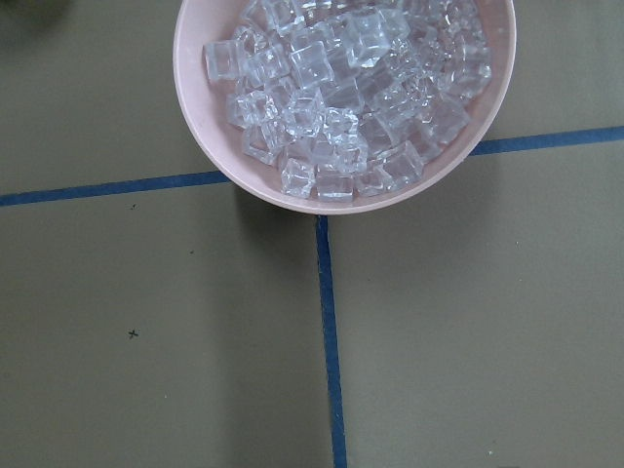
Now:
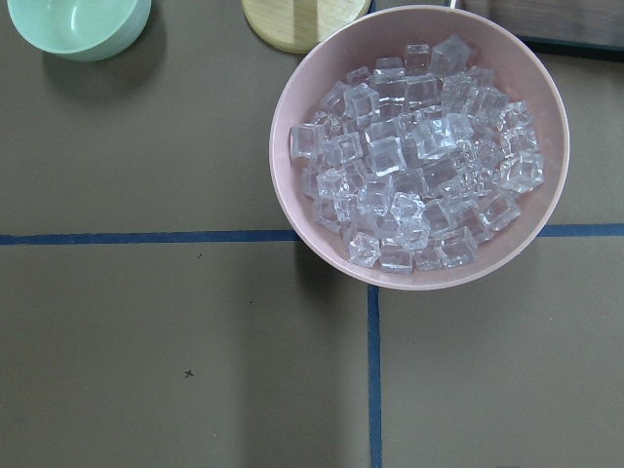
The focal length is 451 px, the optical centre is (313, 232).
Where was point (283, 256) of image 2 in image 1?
[224, 200]
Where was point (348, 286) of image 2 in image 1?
[295, 225]
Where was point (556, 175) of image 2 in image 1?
[502, 68]
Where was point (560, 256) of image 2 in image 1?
[525, 172]
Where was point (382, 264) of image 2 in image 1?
[320, 193]
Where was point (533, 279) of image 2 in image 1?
[496, 200]
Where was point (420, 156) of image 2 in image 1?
[351, 63]
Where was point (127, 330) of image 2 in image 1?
[64, 293]
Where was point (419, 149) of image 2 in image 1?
[349, 56]
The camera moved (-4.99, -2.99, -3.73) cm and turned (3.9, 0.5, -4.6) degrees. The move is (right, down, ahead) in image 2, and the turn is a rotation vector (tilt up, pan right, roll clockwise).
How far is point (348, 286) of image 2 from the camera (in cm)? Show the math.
In image 1: (295, 225)
Lens distortion: small
With the camera's turn undone = (295, 225) rotated by (-3.9, -0.5, 4.6) degrees = (290, 254)
Shift in x = 290 - 348 = -58 px
Pixels from centre = 290 - 313 = -23 px
Depth = (focal length * move right - pixels from centre * move ahead) / shift = (451 * (-4.99) - (-23) * (-3.73)) / (-58) = (-2250.49 - 85.79) / (-58) = -2336.28 / (-58) = 40.3 cm
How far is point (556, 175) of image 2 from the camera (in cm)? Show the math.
In image 1: (502, 68)
Lens distortion: small
With the camera's turn undone = (502, 68) rotated by (-3.9, -0.5, 4.6) degrees = (505, 117)
Shift in y = 117 - 175 = -58 px
Pixels from centre = 117 - 232 = -115 px
Depth = (focal length * move down - pixels from centre * move ahead) / shift = (451 * (-2.99) - (-115) * (-3.73)) / (-58) = (-1348.49 - 428.95) / (-58) = -1777.44 / (-58) = 30.6 cm
